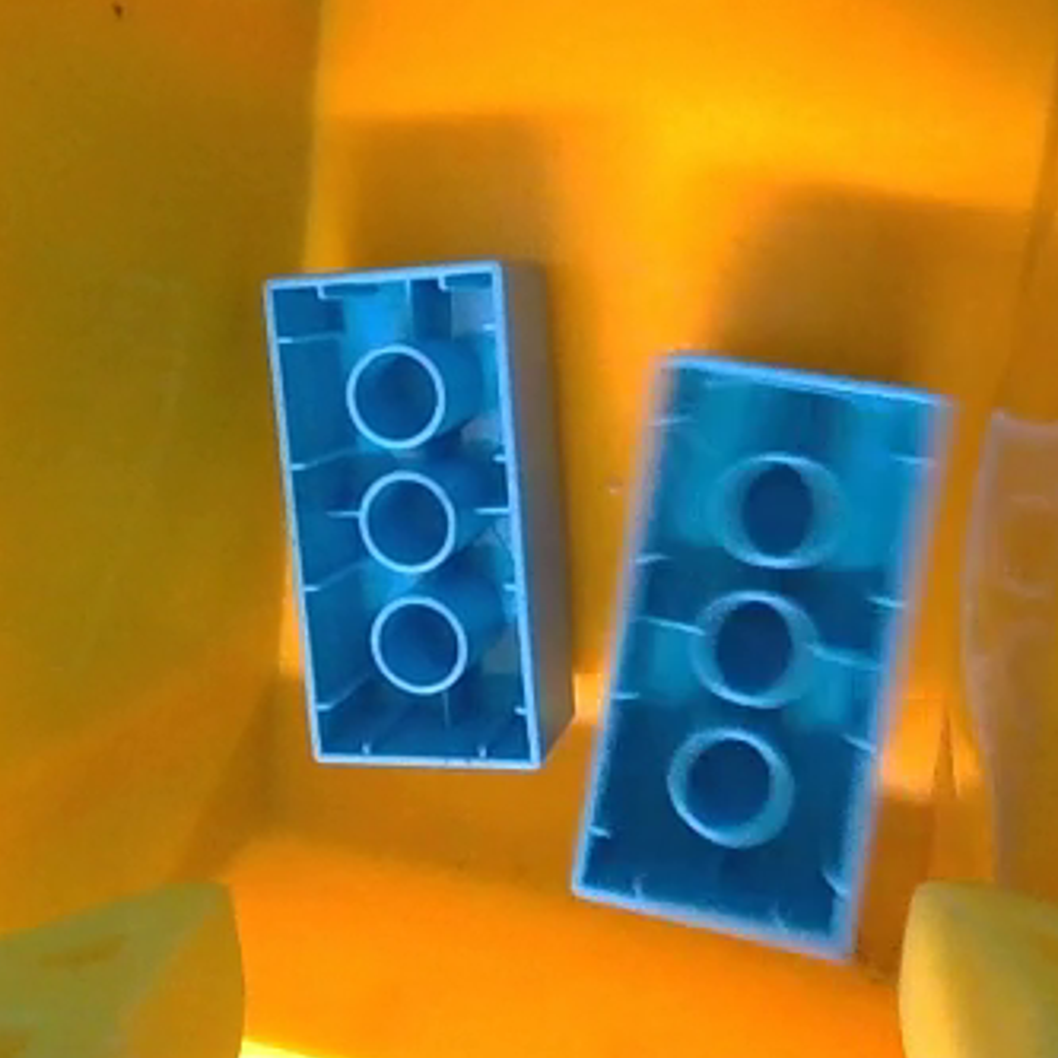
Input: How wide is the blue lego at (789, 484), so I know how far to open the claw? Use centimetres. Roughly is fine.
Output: 3 cm
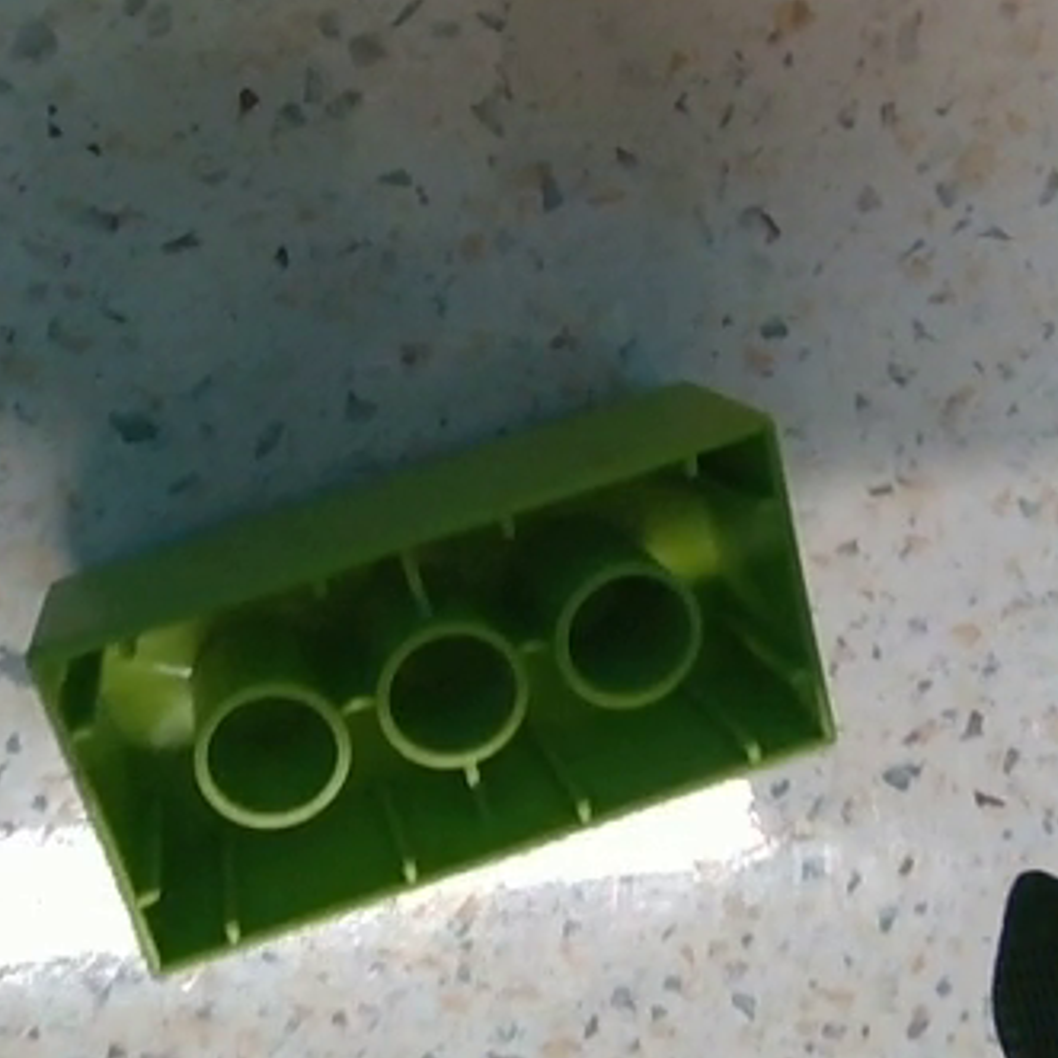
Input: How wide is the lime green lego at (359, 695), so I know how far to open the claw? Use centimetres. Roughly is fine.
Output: 4 cm
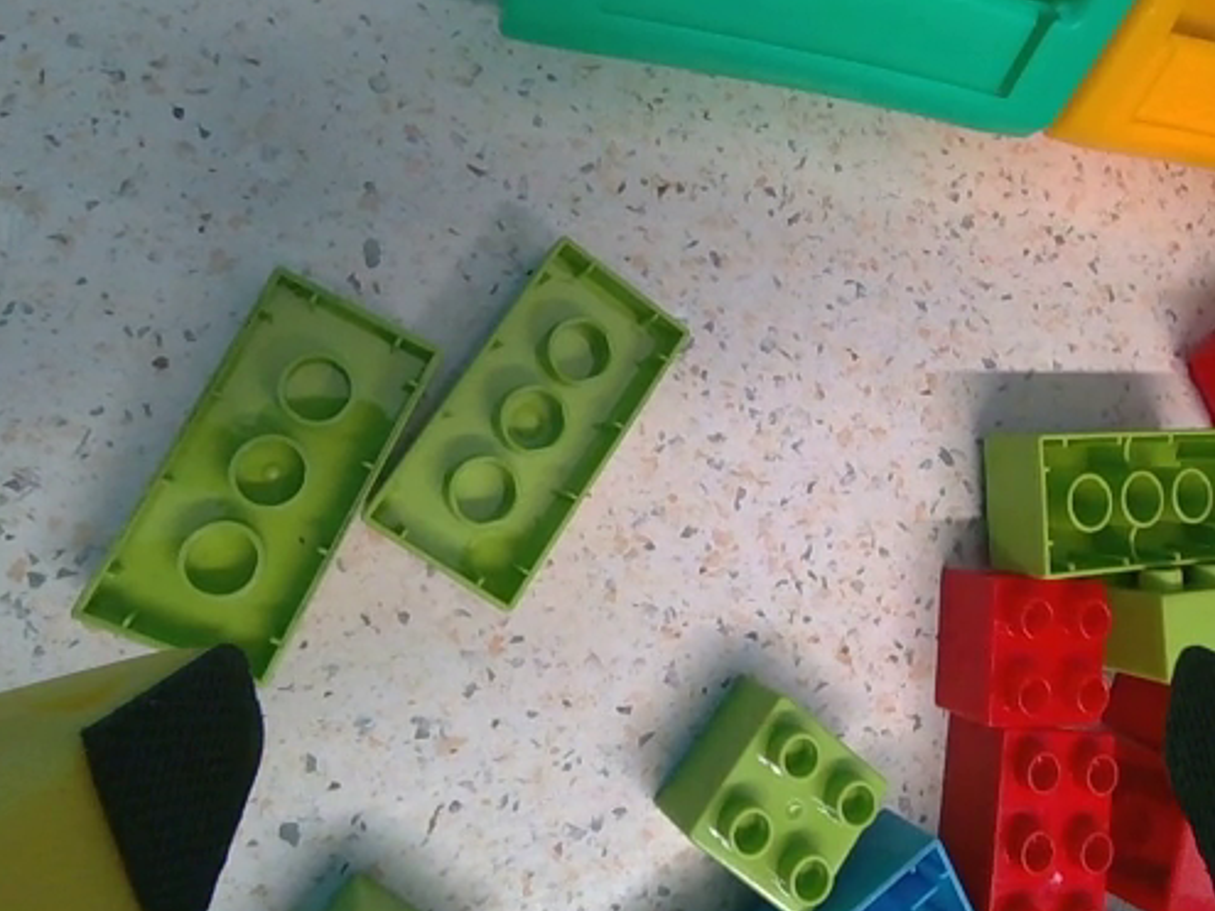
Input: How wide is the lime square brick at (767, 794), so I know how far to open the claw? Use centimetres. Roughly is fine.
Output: 4 cm
